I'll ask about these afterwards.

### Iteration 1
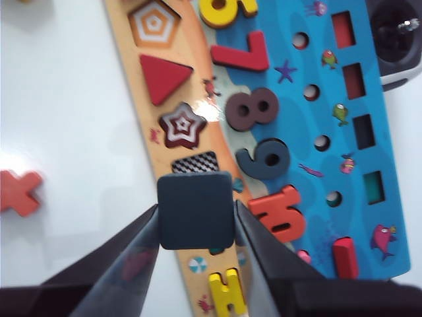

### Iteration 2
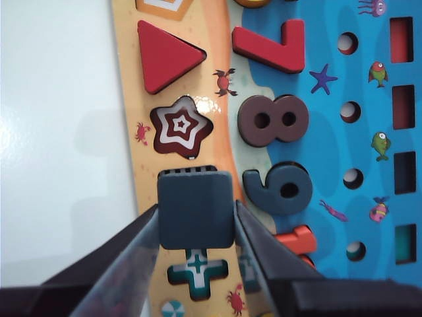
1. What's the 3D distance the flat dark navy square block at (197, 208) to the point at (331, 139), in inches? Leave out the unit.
3.6
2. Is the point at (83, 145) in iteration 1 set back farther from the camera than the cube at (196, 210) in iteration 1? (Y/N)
Y
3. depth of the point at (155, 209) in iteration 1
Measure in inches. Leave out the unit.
4.8
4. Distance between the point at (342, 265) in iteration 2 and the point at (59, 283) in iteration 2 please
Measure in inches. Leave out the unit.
6.2
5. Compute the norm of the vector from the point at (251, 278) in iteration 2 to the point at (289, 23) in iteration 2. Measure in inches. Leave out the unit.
5.0
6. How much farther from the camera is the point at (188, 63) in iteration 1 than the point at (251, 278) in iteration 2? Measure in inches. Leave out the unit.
4.9
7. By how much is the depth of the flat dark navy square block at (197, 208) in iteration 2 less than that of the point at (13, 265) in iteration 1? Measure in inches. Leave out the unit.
2.7
